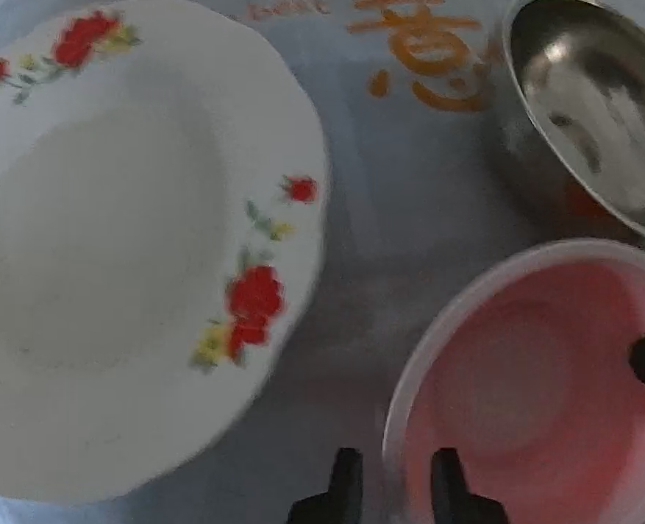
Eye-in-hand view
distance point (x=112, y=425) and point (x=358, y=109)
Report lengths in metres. 0.158 metres
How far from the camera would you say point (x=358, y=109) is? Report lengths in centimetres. 19.4 centimetres
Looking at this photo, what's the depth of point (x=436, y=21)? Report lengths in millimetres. 217 millimetres
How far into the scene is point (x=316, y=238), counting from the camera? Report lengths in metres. 0.129 metres
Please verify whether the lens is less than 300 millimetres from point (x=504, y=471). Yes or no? Yes
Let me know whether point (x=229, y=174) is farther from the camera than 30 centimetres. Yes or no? No
